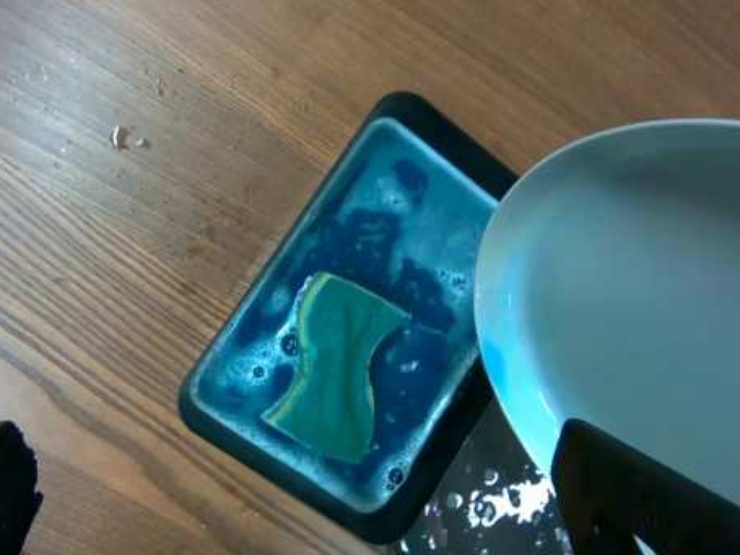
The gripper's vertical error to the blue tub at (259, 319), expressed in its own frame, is 12.8 centimetres down.
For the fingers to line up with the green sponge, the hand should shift 3.2 centimetres to the right.
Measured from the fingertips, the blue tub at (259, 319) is 27.9 centimetres away.
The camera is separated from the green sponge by 37.4 centimetres.
